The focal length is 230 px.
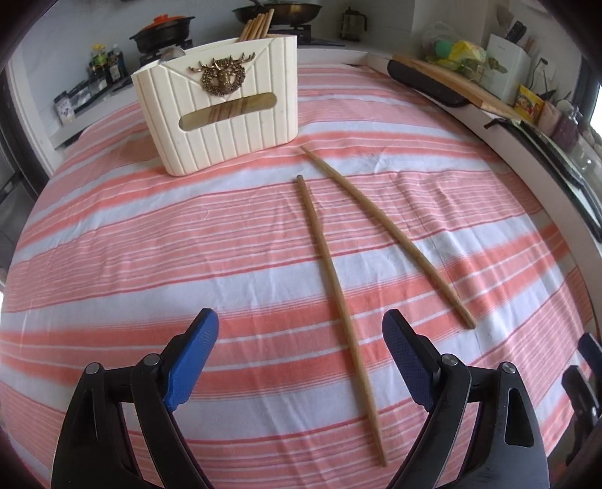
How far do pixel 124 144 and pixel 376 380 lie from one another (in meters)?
0.452

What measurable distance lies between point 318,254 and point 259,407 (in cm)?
10.9

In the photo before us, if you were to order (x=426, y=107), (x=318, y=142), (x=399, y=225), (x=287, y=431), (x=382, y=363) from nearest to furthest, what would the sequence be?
(x=287, y=431) < (x=382, y=363) < (x=399, y=225) < (x=318, y=142) < (x=426, y=107)

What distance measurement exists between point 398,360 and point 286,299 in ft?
0.263

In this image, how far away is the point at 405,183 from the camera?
0.688 ft

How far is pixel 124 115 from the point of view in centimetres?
37.5

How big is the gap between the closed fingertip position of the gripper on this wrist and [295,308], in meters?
0.014

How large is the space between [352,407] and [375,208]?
0.499 feet

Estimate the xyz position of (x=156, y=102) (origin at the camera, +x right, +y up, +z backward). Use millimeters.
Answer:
(-124, 128, -144)

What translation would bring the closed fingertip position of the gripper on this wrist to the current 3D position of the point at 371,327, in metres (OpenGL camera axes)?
(0.046, -0.015, -0.006)

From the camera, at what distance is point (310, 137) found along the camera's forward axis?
24.9 cm

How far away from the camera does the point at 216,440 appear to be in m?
0.094

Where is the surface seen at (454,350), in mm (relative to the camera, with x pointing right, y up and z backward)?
(108, -70, -123)

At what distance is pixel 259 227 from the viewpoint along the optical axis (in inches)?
7.03

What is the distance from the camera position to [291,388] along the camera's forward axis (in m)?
0.115

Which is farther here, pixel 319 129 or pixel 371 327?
pixel 319 129

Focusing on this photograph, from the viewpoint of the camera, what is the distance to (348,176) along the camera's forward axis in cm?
21.3

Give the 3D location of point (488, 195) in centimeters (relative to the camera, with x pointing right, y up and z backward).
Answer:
(23.5, 6.6, -21.1)

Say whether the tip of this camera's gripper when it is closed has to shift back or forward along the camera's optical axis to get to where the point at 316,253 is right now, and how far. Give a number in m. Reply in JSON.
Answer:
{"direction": "forward", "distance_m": 0.035}

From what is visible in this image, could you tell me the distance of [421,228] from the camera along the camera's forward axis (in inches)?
7.08

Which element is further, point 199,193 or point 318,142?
point 318,142

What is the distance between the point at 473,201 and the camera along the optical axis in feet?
0.667

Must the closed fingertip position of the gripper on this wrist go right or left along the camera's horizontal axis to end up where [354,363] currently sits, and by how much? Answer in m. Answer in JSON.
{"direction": "right", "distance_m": 0.033}

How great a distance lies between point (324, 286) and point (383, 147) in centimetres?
19.2

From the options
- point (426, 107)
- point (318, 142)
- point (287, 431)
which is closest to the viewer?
point (287, 431)

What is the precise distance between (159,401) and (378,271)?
0.493 ft

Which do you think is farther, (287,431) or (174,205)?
(174,205)
